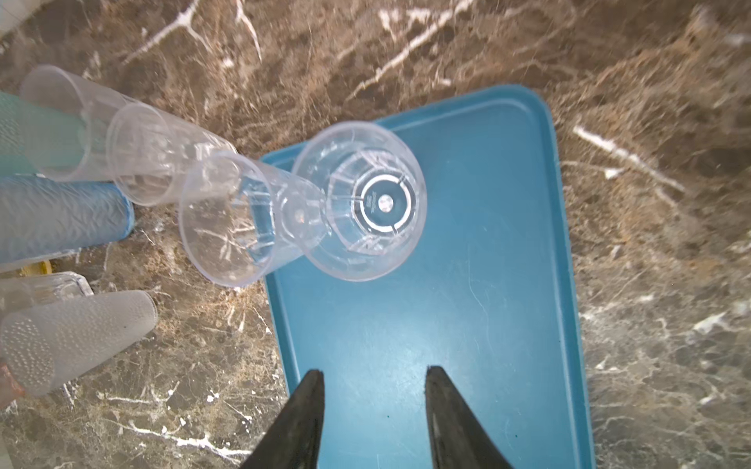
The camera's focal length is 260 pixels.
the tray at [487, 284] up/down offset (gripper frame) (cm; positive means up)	-5
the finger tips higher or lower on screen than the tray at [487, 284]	lower
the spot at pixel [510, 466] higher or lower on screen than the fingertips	lower
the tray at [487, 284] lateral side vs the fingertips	right
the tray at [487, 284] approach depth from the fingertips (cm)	12
